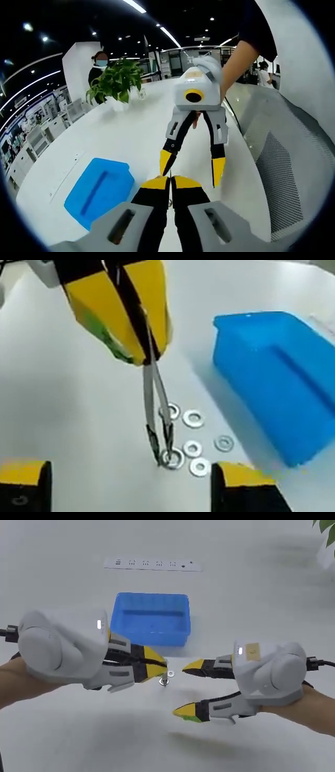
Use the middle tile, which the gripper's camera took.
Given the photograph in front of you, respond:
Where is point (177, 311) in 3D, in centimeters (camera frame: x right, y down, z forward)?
(1.6, -11.5, 37.2)

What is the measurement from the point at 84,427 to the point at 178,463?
8.1 centimetres

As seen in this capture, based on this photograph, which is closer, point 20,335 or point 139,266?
point 139,266

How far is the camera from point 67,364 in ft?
0.834

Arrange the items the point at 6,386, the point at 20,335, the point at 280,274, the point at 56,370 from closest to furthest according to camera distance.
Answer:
1. the point at 6,386
2. the point at 56,370
3. the point at 20,335
4. the point at 280,274

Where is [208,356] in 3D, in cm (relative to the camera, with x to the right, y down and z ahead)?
(4.9, -3.4, 28.8)

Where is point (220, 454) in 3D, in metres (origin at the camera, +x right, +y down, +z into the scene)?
(0.042, 0.054, 0.188)

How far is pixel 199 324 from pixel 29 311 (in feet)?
0.904

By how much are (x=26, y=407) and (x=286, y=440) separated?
0.742 feet

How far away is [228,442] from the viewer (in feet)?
0.645

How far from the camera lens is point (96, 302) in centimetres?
9.9

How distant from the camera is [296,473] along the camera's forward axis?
0.174 m

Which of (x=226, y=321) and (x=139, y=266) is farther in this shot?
(x=226, y=321)

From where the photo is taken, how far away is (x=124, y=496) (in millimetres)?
155

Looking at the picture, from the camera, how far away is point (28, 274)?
51.3 cm

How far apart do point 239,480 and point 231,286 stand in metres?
0.483

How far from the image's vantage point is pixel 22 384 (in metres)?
0.223

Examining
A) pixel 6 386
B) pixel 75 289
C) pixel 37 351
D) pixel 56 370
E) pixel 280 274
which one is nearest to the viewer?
pixel 75 289

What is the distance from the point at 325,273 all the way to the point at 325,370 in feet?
2.844

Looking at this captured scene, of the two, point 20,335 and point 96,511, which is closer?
point 96,511

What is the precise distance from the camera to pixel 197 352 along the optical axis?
0.291 meters

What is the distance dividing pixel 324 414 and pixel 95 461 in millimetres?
223

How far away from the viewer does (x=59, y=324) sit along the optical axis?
32.0 centimetres
